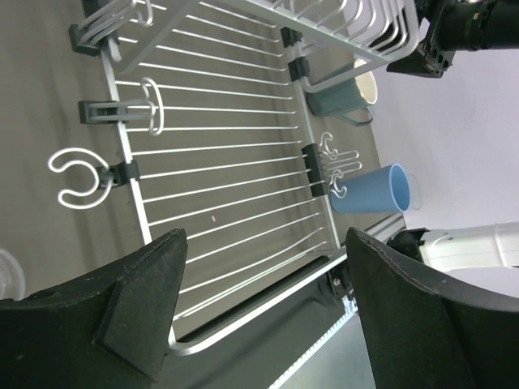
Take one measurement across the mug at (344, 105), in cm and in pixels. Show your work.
Physical size ≈ 11.4 cm
Endpoints: (318, 115), (377, 94)
Apparent size = √((377 - 318)² + (115 - 94)²) = 63 px
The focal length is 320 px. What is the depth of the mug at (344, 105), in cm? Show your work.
Distance = focal length × physical size / apparent size = 320 × 11.4 / 63 = 57.9 cm
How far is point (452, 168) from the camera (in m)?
0.76
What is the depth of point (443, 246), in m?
0.50
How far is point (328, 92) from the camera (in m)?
0.57
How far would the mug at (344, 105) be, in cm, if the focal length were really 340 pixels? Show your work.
Distance = focal length × physical size / apparent size = 340 × 11.4 / 63 = 61.5 cm
